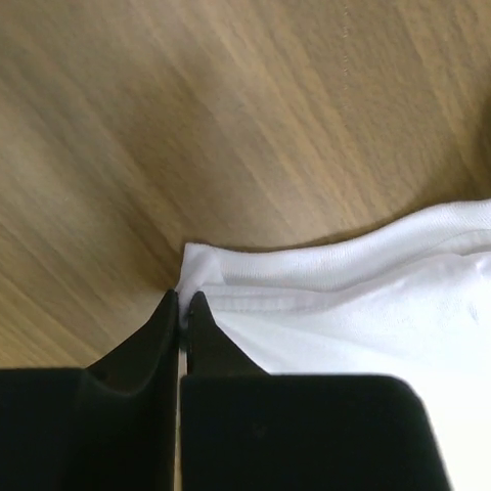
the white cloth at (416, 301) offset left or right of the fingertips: right by 9.2 centimetres
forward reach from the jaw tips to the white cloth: 0.5 centimetres
